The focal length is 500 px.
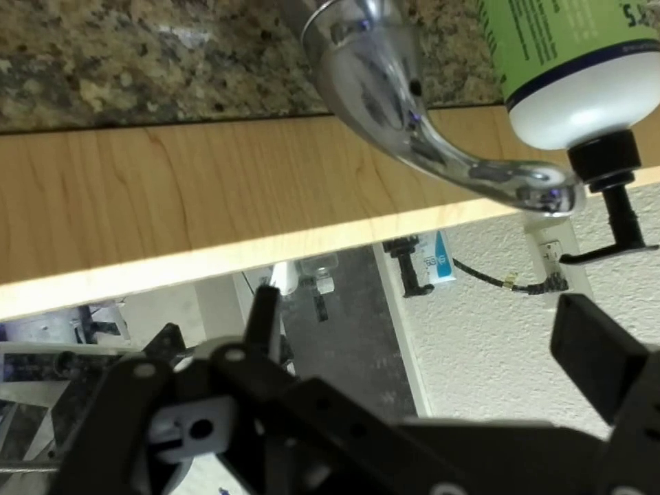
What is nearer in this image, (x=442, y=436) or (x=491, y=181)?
(x=442, y=436)

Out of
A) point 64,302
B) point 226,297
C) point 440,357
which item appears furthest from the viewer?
point 226,297

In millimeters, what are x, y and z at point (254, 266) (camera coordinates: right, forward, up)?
(-35, 233, -9)

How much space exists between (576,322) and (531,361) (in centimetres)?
64.8

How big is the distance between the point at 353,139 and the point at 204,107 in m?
0.08

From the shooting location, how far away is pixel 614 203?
0.23m

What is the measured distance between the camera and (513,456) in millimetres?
87

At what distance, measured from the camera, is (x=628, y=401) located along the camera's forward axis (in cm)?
9.4

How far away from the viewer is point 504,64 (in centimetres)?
23.8

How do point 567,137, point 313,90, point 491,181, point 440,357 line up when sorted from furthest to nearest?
point 440,357 → point 313,90 → point 567,137 → point 491,181

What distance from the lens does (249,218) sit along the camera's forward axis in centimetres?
22.2

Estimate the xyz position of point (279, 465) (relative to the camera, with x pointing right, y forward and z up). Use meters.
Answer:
(-0.010, 0.097, -0.042)

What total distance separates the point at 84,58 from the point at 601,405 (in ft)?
0.73

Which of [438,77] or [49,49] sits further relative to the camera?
[438,77]

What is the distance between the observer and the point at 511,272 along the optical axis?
29.10 inches

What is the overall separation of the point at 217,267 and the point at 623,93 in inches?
7.43

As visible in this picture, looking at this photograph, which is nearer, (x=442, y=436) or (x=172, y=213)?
(x=442, y=436)

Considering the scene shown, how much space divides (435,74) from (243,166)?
138 mm

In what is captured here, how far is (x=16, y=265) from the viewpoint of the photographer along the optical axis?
0.588 ft

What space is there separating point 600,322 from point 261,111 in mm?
168

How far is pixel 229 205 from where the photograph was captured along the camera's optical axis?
0.720 feet

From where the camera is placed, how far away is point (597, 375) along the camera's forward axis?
13.6 centimetres

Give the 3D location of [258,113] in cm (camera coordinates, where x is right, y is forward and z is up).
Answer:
(-3.4, 23.6, 6.3)
